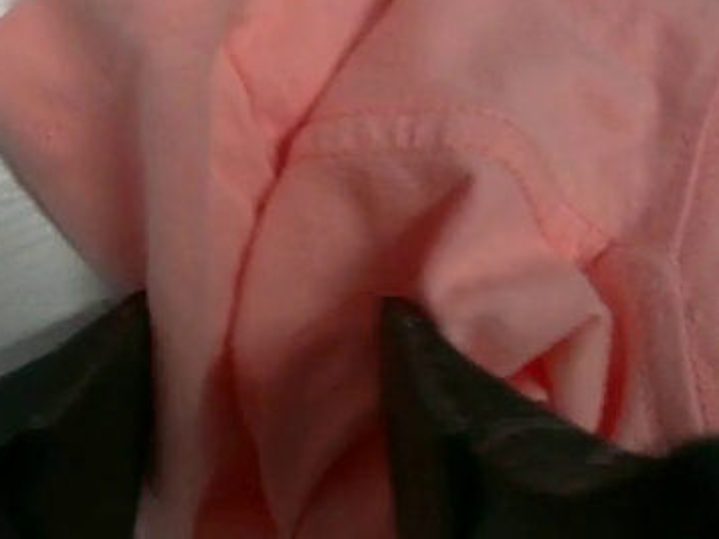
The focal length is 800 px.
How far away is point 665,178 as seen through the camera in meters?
0.159

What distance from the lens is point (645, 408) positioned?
14.5 cm

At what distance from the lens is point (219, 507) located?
14.3cm

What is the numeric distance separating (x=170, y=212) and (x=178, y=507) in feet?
0.167

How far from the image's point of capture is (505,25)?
0.509ft

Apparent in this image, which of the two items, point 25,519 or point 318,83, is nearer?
point 25,519

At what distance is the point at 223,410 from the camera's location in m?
0.139

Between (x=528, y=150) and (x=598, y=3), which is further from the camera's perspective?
(x=598, y=3)

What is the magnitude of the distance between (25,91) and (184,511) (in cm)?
7.6

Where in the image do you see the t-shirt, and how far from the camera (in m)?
(574, 118), 0.153 m

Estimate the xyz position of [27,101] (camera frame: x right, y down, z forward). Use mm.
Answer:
(-55, -28, 127)

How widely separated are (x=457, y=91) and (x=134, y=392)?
0.076m

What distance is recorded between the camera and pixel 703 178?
160 millimetres

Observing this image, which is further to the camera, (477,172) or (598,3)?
(598,3)

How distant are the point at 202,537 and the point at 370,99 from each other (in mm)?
83

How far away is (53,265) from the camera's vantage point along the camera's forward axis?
0.455 ft

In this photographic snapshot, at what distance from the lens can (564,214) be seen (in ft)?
0.481

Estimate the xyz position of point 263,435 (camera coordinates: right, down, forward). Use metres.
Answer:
(-0.017, 0.029, 0.140)
